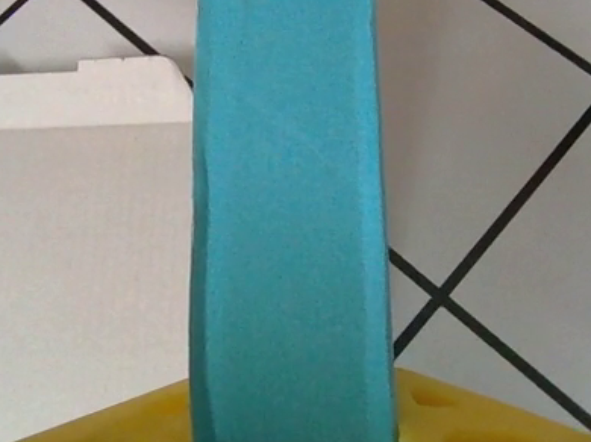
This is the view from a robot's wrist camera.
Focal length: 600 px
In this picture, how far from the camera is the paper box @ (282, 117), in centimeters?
7.8
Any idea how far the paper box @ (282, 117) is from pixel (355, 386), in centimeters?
3.5
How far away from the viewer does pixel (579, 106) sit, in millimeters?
213
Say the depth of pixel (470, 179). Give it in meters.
0.210
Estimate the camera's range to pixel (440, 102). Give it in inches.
8.5
